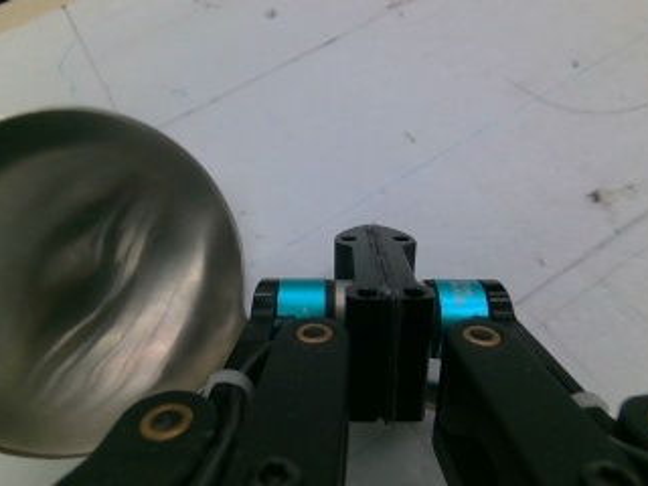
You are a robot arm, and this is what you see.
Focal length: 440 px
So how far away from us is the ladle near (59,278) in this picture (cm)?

9.0 centimeters

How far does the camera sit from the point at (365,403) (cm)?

7.8 centimeters

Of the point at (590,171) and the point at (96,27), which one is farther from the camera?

the point at (96,27)

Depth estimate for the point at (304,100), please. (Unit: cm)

16.2 centimeters

